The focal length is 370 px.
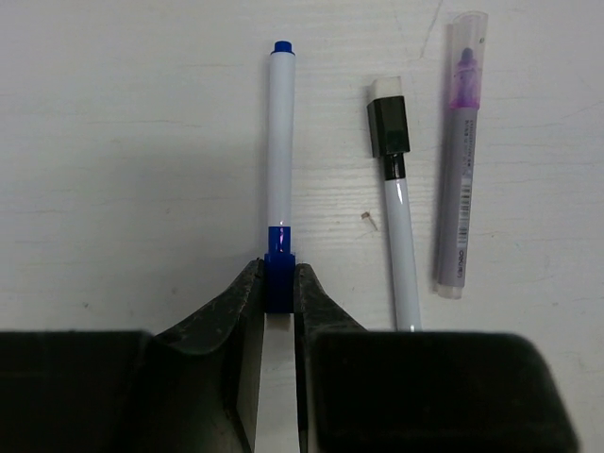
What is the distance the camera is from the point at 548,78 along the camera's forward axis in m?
0.163

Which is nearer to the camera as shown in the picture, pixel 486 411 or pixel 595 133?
pixel 486 411

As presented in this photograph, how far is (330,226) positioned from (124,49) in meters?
0.113

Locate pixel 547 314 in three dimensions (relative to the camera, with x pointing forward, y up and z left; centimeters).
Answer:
(17.0, -3.9, -11.7)

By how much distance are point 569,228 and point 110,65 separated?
0.699 feet

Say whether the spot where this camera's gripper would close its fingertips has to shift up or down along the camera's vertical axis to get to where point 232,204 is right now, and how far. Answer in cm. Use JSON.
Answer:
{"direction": "up", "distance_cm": 2.8}

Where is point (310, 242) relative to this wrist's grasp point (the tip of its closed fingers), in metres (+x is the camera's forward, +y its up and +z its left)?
(0.011, 0.012, -0.012)

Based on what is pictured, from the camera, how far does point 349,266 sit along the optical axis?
0.532ft

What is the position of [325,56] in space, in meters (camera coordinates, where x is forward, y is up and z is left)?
(0.156, 0.074, -0.013)

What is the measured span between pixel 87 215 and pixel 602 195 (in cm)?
22.8

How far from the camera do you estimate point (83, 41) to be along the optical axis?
0.149 m

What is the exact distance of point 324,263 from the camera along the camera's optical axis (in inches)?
6.36

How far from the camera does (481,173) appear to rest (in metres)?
0.164

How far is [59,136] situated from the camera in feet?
0.496

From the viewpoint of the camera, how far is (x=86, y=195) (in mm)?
153

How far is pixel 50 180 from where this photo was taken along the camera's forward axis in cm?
15.2

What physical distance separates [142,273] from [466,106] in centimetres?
15.2

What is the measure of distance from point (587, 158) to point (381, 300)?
114 millimetres

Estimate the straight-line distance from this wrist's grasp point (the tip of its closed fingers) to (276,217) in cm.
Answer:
2.2

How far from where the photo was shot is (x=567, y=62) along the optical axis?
0.163 m

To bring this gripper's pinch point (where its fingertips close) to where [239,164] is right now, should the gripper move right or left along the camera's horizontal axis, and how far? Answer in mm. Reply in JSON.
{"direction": "left", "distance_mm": 18}

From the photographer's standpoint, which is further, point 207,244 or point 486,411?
point 207,244

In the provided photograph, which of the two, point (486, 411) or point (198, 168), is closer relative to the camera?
point (486, 411)

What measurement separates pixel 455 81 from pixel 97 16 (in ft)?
0.492

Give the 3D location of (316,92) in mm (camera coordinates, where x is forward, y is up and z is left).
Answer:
(157, 59, -9)
